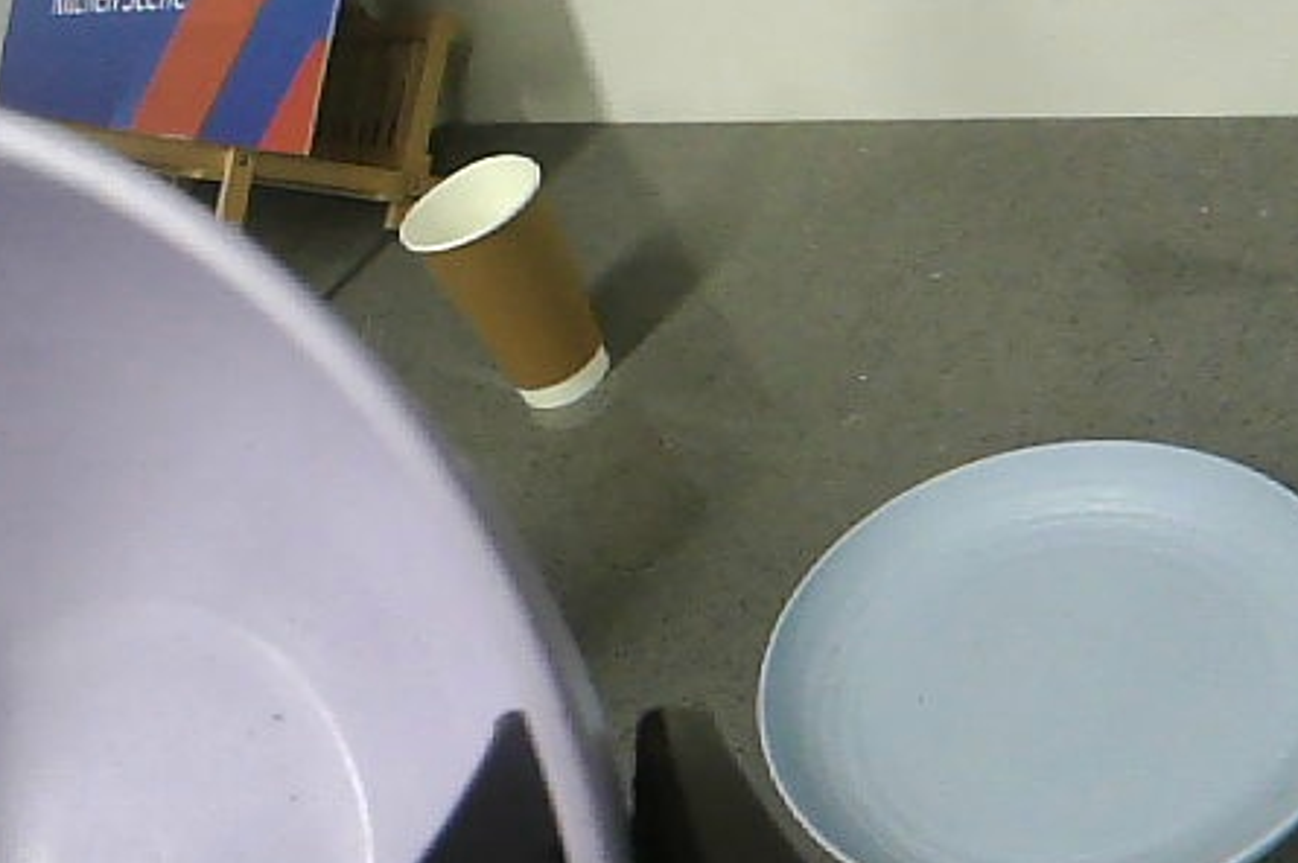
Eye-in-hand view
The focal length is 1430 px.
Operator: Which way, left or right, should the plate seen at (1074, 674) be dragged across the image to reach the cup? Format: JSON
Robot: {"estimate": "left"}
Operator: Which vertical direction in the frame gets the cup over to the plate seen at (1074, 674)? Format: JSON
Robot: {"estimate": "down"}
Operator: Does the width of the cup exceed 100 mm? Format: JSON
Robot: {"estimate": false}
